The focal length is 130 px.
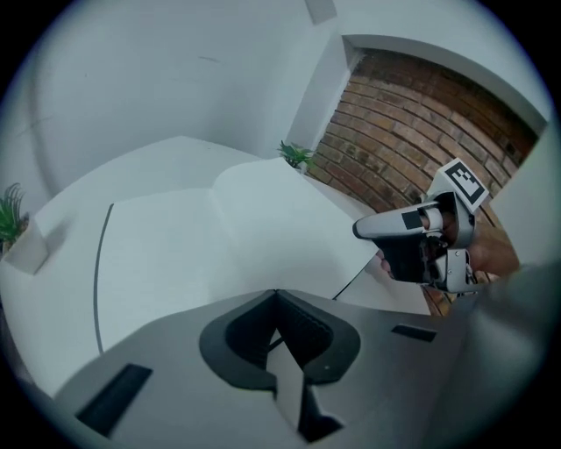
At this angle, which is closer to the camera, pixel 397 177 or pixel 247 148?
pixel 397 177

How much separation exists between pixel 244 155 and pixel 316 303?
1.391ft

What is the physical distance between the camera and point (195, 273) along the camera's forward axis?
10.3 centimetres

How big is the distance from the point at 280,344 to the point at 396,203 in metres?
0.586

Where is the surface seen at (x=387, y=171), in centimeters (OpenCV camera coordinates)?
(42.8, -20.5, 41.4)

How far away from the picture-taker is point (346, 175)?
554mm

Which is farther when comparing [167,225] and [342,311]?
[167,225]

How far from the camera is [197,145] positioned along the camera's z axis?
0.334 metres

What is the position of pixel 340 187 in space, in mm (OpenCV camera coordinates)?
(293, -174, 588)

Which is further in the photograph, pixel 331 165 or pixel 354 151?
pixel 331 165

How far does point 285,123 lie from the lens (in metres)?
0.518

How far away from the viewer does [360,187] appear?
0.514m

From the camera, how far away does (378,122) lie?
1.274 ft

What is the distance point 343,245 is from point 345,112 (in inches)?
27.16

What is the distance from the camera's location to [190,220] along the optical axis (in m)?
0.139

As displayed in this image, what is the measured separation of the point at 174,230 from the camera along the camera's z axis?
0.400 ft

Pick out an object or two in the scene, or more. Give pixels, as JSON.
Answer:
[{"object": "plain white wall", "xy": [157, 69]}]

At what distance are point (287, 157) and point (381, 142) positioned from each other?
45.2 cm
